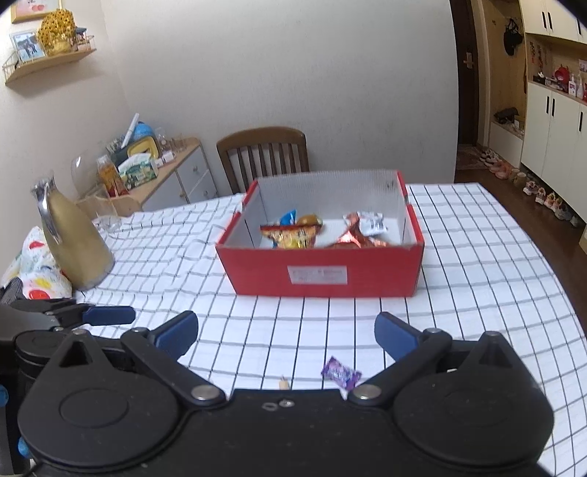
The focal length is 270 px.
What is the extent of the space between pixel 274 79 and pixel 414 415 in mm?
1233

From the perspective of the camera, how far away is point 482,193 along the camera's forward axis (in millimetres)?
525

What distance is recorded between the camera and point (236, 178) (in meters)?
1.317

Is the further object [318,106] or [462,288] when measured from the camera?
[318,106]

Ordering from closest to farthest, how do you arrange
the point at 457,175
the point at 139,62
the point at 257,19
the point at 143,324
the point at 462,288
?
the point at 462,288
the point at 143,324
the point at 257,19
the point at 139,62
the point at 457,175

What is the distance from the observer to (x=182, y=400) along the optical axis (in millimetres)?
53

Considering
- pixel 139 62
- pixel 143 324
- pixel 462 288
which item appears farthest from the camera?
pixel 139 62

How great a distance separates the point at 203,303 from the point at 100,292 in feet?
0.953

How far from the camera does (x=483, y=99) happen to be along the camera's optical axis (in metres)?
1.991

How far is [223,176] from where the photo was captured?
1.329m

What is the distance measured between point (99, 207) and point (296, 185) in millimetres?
642

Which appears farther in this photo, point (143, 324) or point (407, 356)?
point (143, 324)

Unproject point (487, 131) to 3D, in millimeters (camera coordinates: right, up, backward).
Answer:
(2123, 1266, -2138)

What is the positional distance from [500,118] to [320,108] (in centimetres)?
228.0

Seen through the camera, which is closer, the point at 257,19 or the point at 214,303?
the point at 214,303

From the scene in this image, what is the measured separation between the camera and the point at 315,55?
3.025ft

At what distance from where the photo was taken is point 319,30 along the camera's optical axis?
2.769ft

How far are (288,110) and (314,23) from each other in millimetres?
426

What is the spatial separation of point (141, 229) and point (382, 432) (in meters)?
0.775

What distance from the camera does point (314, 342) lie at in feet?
1.132

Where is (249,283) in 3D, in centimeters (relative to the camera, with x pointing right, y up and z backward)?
(-5.8, -4.9, -40.5)

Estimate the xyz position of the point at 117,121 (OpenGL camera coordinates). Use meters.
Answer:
(-0.818, 0.617, -1.015)

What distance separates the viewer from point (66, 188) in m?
0.751
